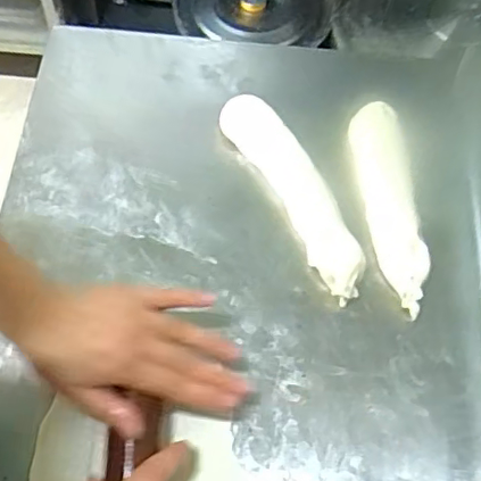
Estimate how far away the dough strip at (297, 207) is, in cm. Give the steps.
Edge pixels: (229, 98), (357, 293)
True size ≈ 20.2 cm
Apparent size = √((357 − 229)² + (293 − 98)²) = 233 px
Focal length ≈ 640 px
Distance = focal length × true size / apparent size = 640 × 20.2 / 233 = 55.5 cm
